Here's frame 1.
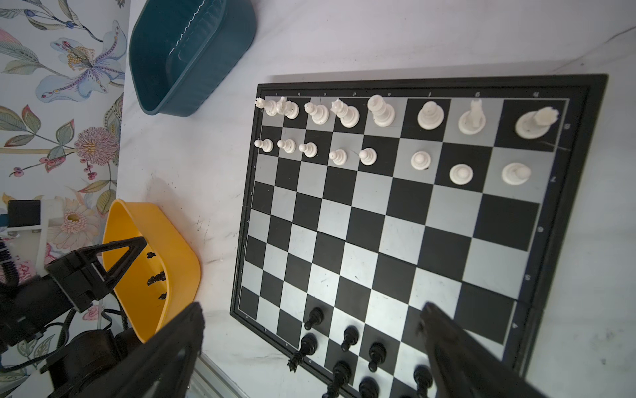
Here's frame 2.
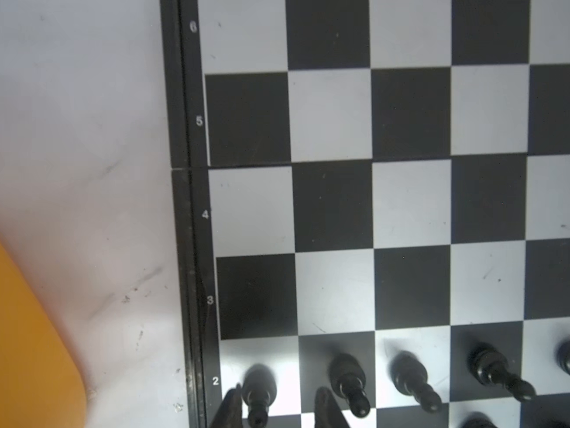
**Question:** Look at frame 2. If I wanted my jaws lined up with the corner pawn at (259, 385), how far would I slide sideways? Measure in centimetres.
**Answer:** 0.8 cm to the left.

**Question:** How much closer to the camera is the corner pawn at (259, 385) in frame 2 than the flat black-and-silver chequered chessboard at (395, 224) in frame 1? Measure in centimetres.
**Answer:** 8.4 cm.

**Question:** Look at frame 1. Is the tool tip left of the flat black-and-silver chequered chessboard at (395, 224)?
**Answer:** Yes.

